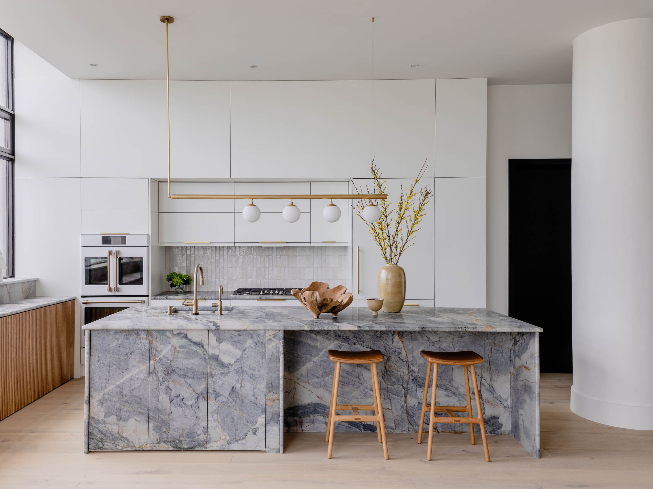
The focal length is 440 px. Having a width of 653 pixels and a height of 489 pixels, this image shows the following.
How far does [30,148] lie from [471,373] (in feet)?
15.1

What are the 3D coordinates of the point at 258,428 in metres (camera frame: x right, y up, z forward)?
(-0.44, -1.19, 2.87)

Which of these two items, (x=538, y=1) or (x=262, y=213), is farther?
(x=262, y=213)

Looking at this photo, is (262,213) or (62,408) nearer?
(62,408)

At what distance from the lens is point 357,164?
180 inches

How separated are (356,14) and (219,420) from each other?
3008 millimetres

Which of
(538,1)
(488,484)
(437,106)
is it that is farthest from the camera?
(437,106)

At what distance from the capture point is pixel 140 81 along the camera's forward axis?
452 cm

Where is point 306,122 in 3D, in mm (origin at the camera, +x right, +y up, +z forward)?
(-207, 1250, 4562)

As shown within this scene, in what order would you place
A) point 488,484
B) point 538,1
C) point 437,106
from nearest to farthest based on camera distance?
1. point 488,484
2. point 538,1
3. point 437,106

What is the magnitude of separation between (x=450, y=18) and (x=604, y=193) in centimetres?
177

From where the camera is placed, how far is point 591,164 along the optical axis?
11.7 feet

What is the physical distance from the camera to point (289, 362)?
317 cm

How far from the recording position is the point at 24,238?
445 cm

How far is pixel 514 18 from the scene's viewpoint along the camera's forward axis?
3362 millimetres

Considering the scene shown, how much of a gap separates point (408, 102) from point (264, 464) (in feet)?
11.6

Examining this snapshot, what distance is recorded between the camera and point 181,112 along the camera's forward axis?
4526mm

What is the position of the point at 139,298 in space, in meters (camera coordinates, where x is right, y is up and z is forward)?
(-1.91, -0.55, 4.49)

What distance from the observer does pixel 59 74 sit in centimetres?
460

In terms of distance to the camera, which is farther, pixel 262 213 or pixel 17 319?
pixel 262 213

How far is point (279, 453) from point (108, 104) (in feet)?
12.3

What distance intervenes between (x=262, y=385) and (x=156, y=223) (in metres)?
2.60

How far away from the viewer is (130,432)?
2844mm
